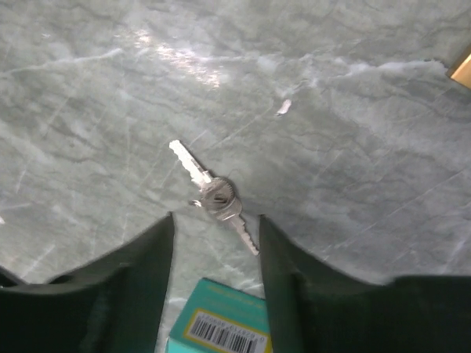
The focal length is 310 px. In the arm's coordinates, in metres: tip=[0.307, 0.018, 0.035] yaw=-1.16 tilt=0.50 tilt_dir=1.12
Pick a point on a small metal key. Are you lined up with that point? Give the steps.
Small metal key: at (219, 199)
Where the gripper would land: (230, 201)
Offset right in the picture ≈ -0.007 m
Offset up in the picture ≈ 0.000 m
Picture right, in the arm's axes = (cos(yaw), sin(yaw)) = (cos(-1.16), sin(-1.16)) = (0.399, -0.917)
Picture up, in the arm's axes = (-sin(yaw), cos(yaw)) = (0.917, 0.399)
Move = offset right * picture right + offset up * picture up = -0.007 * (0.399, -0.917) + 0.000 * (0.917, 0.399) = (-0.003, 0.006) m
Target = tip + move = (0.307, 0.018) + (-0.003, 0.006) = (0.304, 0.024) m
Distance to move = sqrt((-0.003)^2 + 0.006^2) = 0.007 m
Lined up (within 0.02 m)? 0.007 < 0.02, so yes
